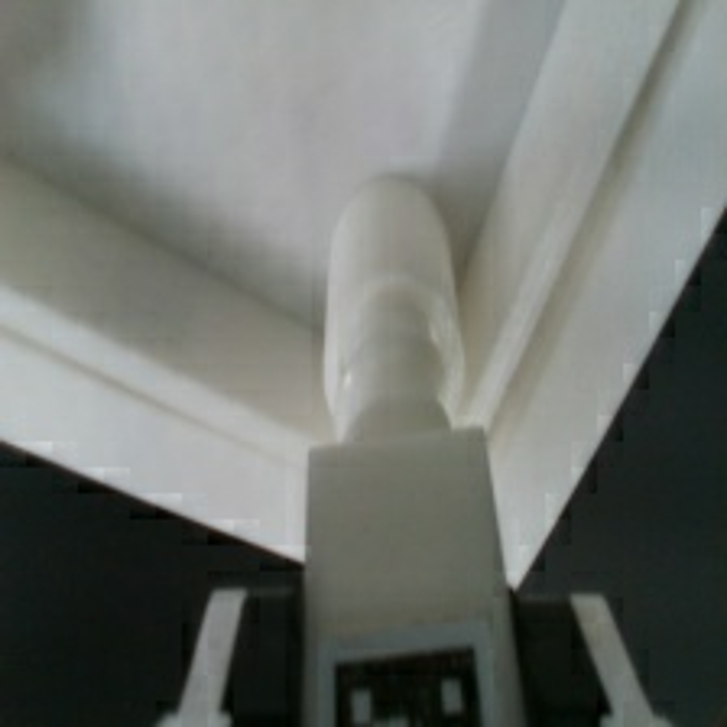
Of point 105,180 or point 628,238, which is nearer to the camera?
point 628,238

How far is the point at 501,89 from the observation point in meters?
0.114

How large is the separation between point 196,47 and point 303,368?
0.049 m

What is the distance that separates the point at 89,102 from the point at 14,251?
2.5cm

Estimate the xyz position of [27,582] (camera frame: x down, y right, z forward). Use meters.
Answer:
(0.046, -0.123, 0.185)

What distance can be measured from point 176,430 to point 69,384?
24 millimetres

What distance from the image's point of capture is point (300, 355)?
0.133 meters

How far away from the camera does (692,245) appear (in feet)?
0.328

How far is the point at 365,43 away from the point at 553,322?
0.172 feet

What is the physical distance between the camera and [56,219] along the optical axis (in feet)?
0.394

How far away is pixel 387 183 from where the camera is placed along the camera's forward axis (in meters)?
0.120

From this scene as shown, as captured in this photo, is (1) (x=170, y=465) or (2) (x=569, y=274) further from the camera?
(1) (x=170, y=465)

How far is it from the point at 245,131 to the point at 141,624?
0.128 m

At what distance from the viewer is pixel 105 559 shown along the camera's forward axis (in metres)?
0.180

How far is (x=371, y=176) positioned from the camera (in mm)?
121

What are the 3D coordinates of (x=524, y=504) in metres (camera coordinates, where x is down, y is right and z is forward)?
(0.021, 0.039, 0.129)

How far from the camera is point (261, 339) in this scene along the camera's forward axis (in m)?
0.130

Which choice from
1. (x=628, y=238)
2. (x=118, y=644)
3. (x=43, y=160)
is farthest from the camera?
(x=118, y=644)

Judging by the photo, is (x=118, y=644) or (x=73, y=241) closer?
(x=73, y=241)

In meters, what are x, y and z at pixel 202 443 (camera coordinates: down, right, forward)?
(0.012, -0.040, 0.125)

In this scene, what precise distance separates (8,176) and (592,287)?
0.429 feet

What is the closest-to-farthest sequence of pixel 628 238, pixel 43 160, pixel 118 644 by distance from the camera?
pixel 628 238, pixel 43 160, pixel 118 644

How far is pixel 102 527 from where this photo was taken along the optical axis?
0.175 m
